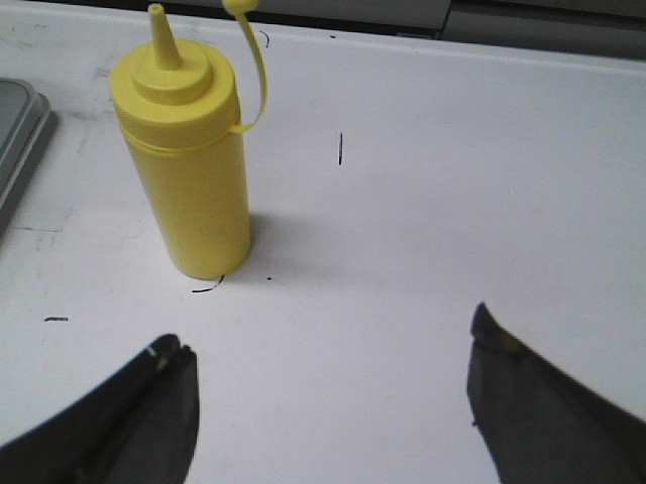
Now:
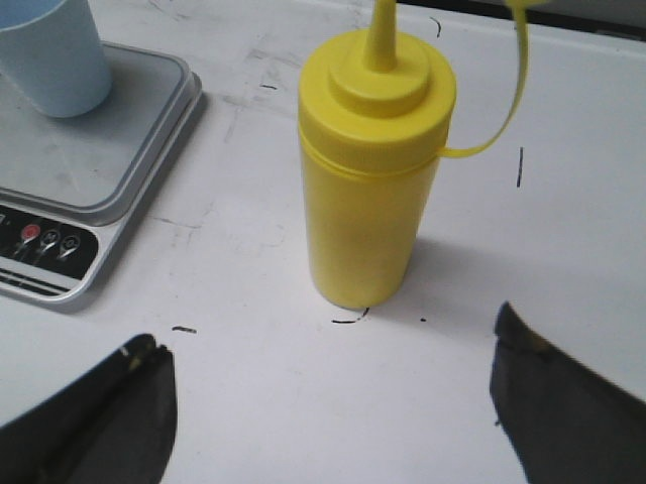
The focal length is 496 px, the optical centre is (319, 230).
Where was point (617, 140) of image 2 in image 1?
[413, 119]
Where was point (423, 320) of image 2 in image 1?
[269, 278]
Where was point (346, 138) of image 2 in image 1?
[151, 122]
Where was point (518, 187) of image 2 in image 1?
[340, 164]
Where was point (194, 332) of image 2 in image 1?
[66, 319]
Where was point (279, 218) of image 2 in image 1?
[137, 213]
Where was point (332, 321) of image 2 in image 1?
[192, 291]
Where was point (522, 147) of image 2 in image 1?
[341, 133]
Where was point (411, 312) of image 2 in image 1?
[259, 274]
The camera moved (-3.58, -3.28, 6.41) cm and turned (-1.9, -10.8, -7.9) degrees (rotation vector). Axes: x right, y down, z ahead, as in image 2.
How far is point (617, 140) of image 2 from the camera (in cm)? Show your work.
Match in image 1: (413, 119)
Lens distortion: small
With the camera's turn undone = (413, 119) rotated by (1.9, 10.8, 7.9) degrees = (533, 116)
Parallax in x = 533 − 617 = -84 px
Pixels from centre = 533 − 319 = 214 px
Depth = (focal length × move right − pixels from centre × move ahead) ÷ parallax = (496 × (-3.58) − 214 × 6.41) ÷ (-84) = (-1775.68 − 1371.74) ÷ (-84) = -3147.42 ÷ (-84) = 37.5 cm
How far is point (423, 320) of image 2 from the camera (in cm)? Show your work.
Match in image 1: (269, 278)
Lens distortion: small
With the camera's turn undone = (269, 278) rotated by (1.9, 10.8, 7.9) degrees = (358, 261)
Parallax in x = 358 − 423 = -65 px
Pixels from centre = 358 − 319 = 39 px
Depth = (focal length × move right − pixels from centre × move ahead) ÷ parallax = (496 × (-3.58) − 39 × 6.41) ÷ (-65) = (-1775.68 − 249.99) ÷ (-65) = -2025.67 ÷ (-65) = 31.2 cm
